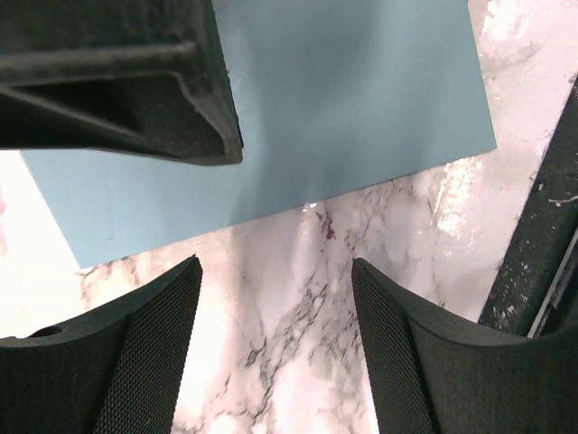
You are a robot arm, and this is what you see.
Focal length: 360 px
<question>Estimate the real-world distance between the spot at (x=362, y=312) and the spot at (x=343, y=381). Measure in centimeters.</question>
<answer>7.2 cm</answer>
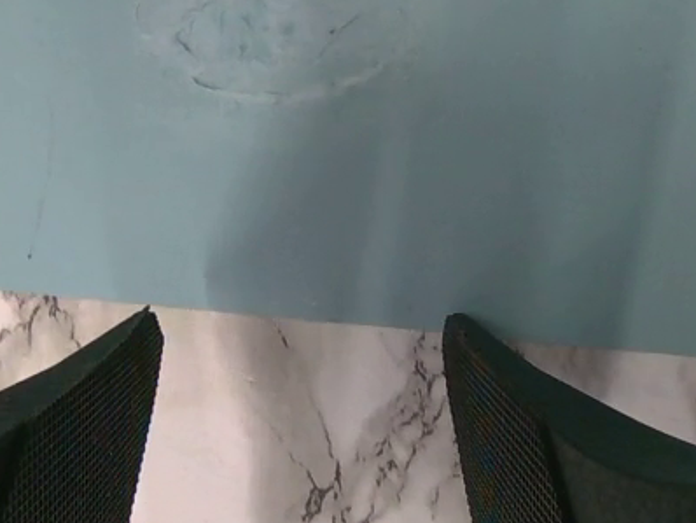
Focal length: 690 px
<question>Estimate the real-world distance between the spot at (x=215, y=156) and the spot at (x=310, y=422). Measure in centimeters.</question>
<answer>7.1 cm</answer>
